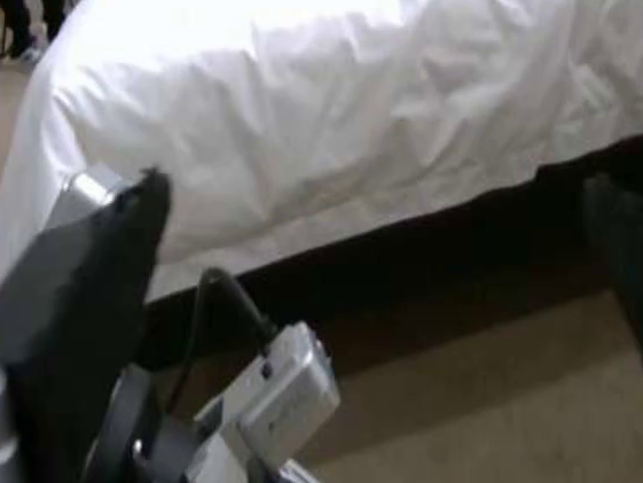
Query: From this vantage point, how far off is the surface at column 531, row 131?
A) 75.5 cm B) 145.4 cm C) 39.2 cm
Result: A
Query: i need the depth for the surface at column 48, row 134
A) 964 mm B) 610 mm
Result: B
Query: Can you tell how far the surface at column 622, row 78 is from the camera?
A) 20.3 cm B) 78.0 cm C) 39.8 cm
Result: B
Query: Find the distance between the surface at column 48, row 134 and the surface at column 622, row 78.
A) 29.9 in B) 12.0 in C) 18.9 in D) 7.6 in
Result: A
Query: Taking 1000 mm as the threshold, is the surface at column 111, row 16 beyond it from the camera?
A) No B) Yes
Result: A
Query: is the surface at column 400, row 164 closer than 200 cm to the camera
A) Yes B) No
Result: A
